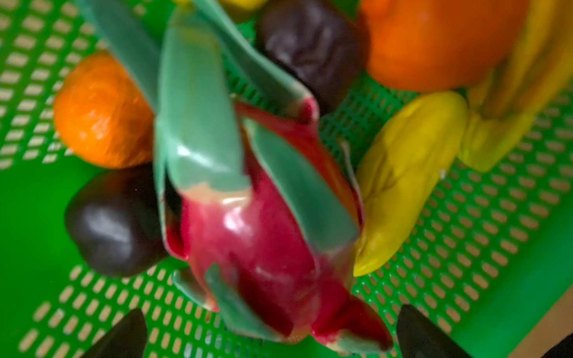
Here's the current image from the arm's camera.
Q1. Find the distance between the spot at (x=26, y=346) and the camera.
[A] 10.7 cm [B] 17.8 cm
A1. [A] 10.7 cm

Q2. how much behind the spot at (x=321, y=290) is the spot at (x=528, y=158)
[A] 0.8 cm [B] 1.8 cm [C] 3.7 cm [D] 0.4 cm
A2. [C] 3.7 cm

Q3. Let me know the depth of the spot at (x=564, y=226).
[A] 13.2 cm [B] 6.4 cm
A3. [A] 13.2 cm

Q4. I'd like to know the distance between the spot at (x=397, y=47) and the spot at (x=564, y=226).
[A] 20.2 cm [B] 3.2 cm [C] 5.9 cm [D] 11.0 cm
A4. [D] 11.0 cm

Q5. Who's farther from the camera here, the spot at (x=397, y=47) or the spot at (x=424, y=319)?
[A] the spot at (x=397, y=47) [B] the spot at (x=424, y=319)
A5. [A] the spot at (x=397, y=47)

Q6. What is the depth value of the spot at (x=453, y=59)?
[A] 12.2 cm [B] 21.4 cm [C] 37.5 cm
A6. [A] 12.2 cm

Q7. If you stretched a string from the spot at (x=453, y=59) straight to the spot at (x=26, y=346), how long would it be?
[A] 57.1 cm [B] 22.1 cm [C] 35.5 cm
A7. [B] 22.1 cm

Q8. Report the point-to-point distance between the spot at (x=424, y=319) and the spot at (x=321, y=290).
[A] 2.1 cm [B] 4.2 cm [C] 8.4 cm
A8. [B] 4.2 cm

